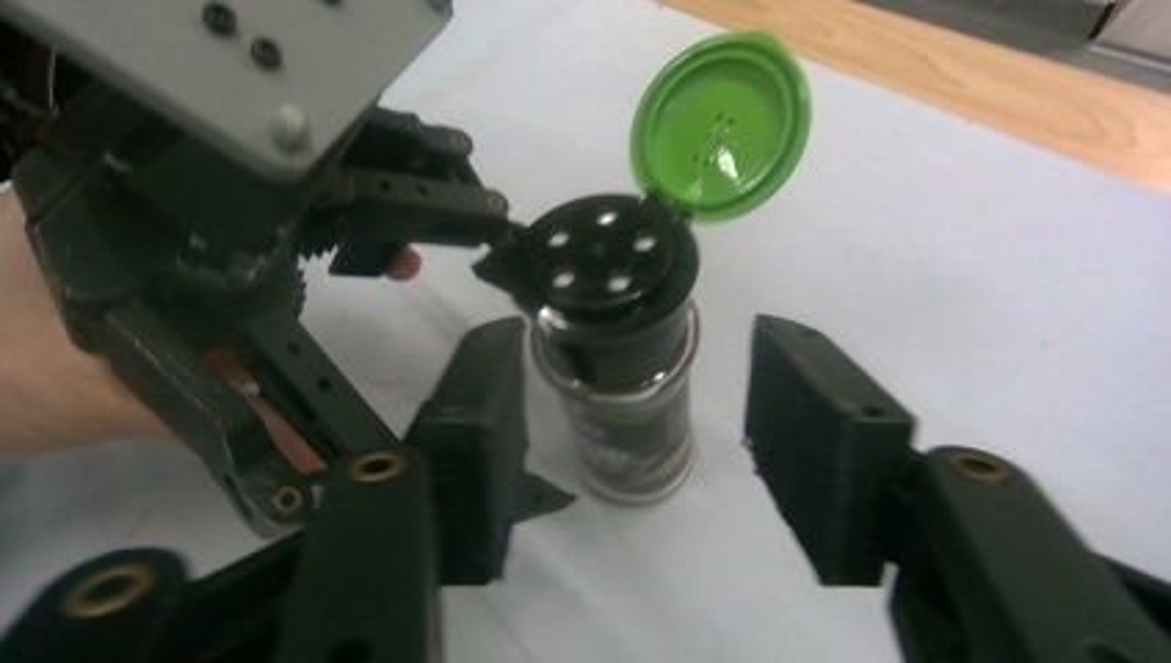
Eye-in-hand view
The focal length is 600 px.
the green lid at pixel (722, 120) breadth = 40 mm
